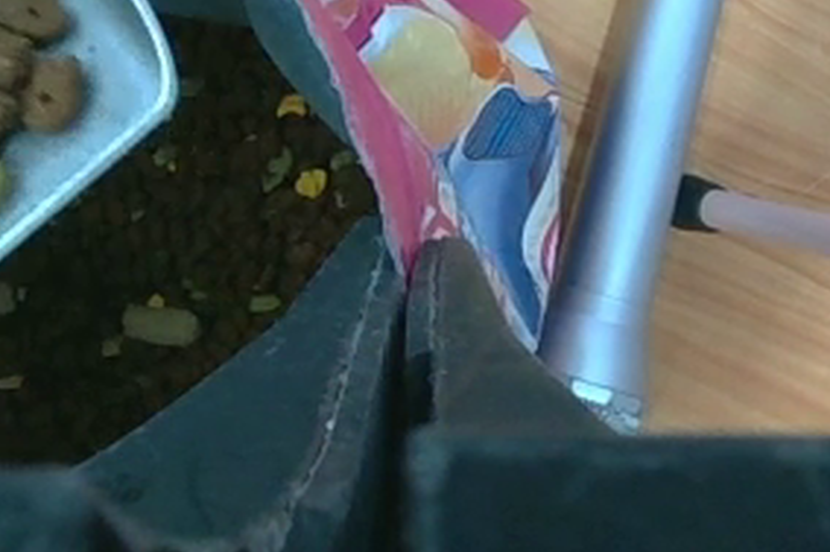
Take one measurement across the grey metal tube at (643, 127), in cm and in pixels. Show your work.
Real span ≈ 3.3 cm
Endpoints: (594, 118), (688, 137)
Apparent span = sqrt((688 - 594)^2 + (137 - 118)^2) = 96 px
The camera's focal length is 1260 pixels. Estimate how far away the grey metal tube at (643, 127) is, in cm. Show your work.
Depth = focal length * real span / apparent span = 1260 * 3.3 / 96 = 43.3 cm
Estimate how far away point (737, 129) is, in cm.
46.7
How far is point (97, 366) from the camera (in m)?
0.34
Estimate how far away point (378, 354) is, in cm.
10.6
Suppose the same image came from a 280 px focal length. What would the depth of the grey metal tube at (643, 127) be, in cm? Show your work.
Depth = focal length * real span / apparent span = 280 * 3.3 / 96 = 9.6 cm
